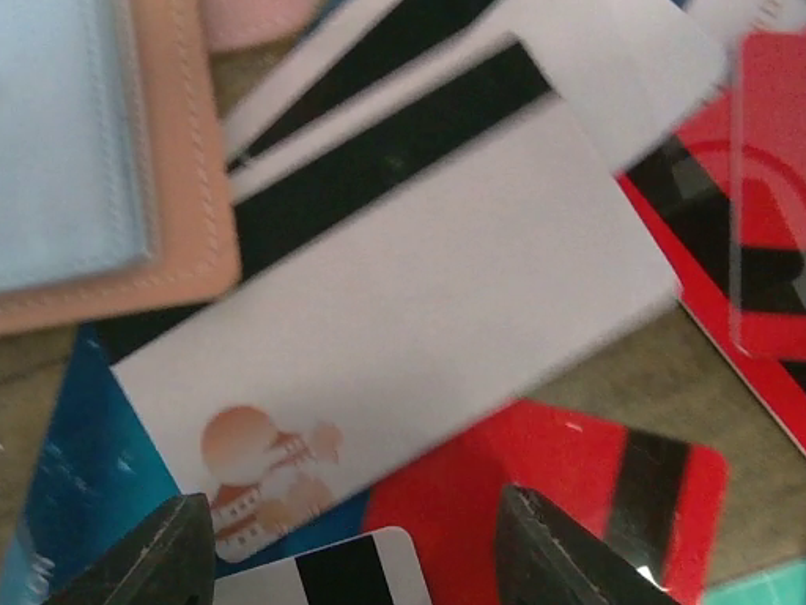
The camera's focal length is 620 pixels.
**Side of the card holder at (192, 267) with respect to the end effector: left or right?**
left

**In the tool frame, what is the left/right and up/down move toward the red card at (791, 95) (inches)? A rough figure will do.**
3 inches to the right, 2 inches up

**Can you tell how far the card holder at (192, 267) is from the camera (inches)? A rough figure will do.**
approx. 4 inches

